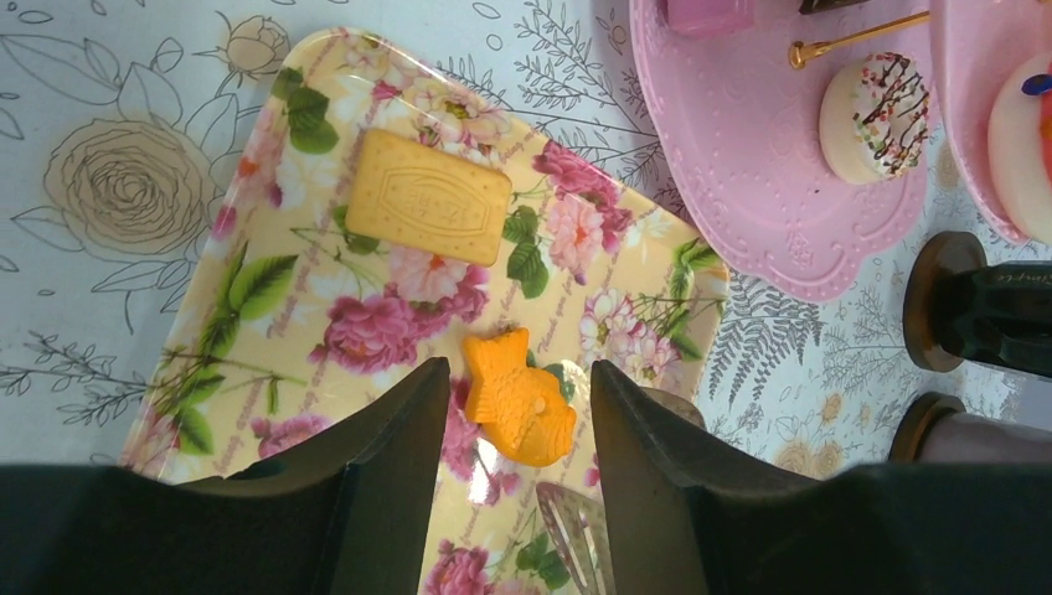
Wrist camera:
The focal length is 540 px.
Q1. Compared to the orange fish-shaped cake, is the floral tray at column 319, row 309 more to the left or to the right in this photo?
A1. left

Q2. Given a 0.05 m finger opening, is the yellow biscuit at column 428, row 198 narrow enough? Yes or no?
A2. Yes

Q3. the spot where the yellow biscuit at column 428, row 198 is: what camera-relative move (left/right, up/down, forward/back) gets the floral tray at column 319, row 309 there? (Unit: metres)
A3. right 0.036; up 0.038; forward 0.006

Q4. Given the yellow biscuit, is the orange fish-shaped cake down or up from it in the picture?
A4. down

